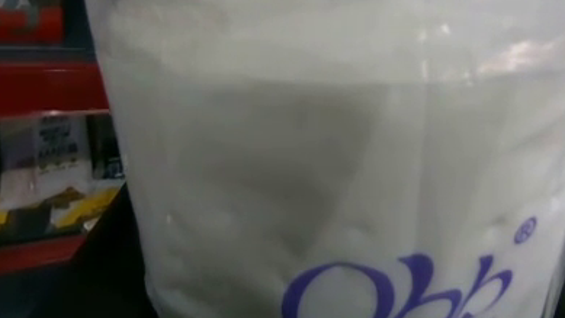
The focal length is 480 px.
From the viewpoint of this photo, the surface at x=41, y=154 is 62 cm away.
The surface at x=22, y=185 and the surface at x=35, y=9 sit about 40 cm from each other.
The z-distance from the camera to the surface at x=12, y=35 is 30 cm.
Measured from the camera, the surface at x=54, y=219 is 65 cm away.
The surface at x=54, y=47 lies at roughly 31 cm from the camera.
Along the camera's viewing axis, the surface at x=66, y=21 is 31 cm out.
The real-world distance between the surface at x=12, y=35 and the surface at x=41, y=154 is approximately 36 cm.
